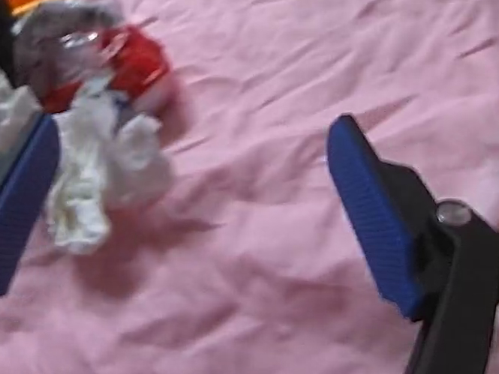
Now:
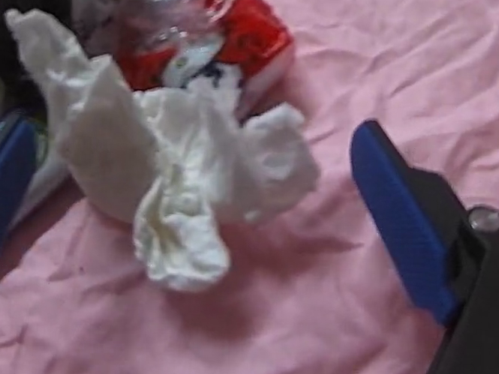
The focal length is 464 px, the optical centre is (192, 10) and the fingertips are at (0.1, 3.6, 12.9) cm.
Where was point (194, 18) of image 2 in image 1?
[93, 58]
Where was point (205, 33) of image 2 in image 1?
[101, 68]
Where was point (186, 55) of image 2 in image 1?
[88, 86]
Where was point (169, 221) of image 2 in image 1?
[70, 204]
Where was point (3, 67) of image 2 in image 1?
out of view
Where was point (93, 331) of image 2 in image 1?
[23, 295]
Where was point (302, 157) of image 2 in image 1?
[153, 153]
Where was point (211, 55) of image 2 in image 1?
[105, 84]
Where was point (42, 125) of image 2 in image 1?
out of view
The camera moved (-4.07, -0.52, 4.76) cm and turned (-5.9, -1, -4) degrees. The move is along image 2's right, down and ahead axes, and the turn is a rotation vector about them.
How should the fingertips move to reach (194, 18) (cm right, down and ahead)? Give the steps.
In image 1: (93, 58)
Lens distortion: small
Without the rotation = (93, 58) rotated by (5.9, 1, 4) degrees = (100, 3)
Shift in x = 100 - 194 = -94 px
Pixels from centre = 100 - 192 = -92 px
Depth = (focal length * move right - pixels from centre * move ahead) / shift = (464 * (-4.07) - (-92) * 4.76) / (-94) = (-1888.48 - (-437.92)) / (-94) = -1450.56 / (-94) = 15.4 cm
Right of the camera = (x - centre x) * depth / focal length = (194 - 192) * 15.4 / 464 = 0.1 cm
Down from the camera = (y - centre y) * depth / focal length = (18 - 10) * 15.4 / 464 = 0.3 cm
From the fingertips = (right, down, depth) - fingertips = (0.1, 0.3, 15.4) - (0.1, 3.6, 12.9) = (0.0, -3.3, 2.5) cm
Would the fingertips close on that exact spot? no
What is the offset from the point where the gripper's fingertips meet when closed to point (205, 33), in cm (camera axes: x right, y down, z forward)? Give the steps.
In image 1: (101, 68)
Lens distortion: small
Without the rotation = (101, 68) rotated by (5.9, 1, 4) degrees = (108, 14)
Shift in x = 108 - 205 = -97 px
Pixels from centre = 108 - 192 = -84 px
Depth = (focal length * move right - pixels from centre * move ahead) / shift = (464 * (-4.07) - (-84) * 4.76) / (-97) = (-1888.48 - (-399.84)) / (-97) = -1488.64 / (-97) = 15.3 cm
Right of the camera = (x - centre x) * depth / focal length = (205 - 192) * 15.3 / 464 = 0.4 cm
Down from the camera = (y - centre y) * depth / focal length = (33 - 10) * 15.3 / 464 = 0.8 cm
From the fingertips = (right, down, depth) - fingertips = (0.4, 0.8, 15.3) - (0.1, 3.6, 12.9) = (0.3, -2.8, 2.4) cm
Would the fingertips close on that exact spot? no
